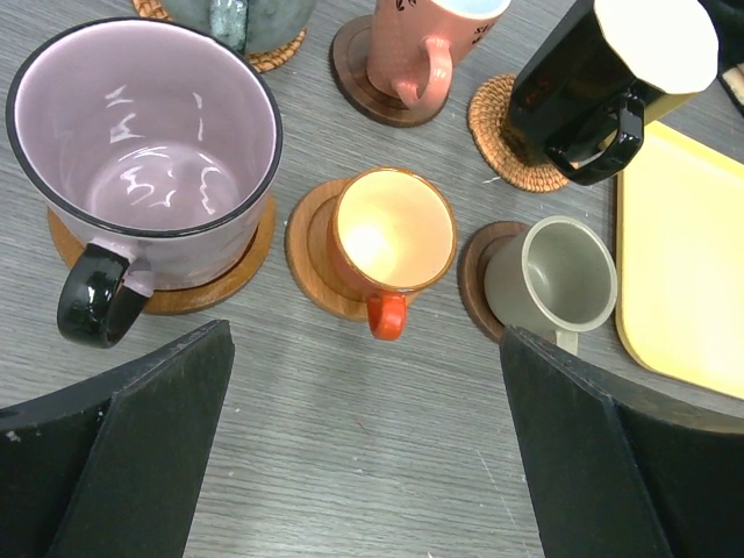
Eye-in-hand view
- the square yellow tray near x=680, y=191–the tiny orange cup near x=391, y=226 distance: 31.8 cm
